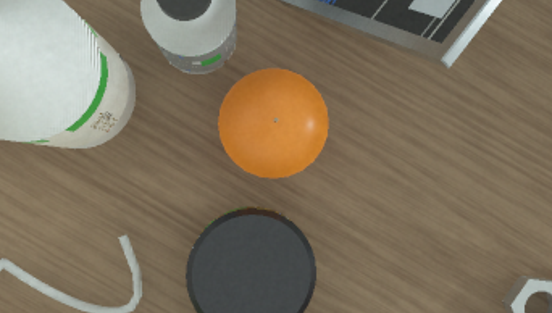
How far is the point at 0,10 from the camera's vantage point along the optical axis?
366mm

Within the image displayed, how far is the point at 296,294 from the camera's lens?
1.863ft

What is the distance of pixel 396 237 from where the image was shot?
0.606m

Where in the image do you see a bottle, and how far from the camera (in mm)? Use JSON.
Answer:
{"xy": [191, 15], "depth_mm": 441}

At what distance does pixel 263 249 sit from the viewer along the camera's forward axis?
1.862ft
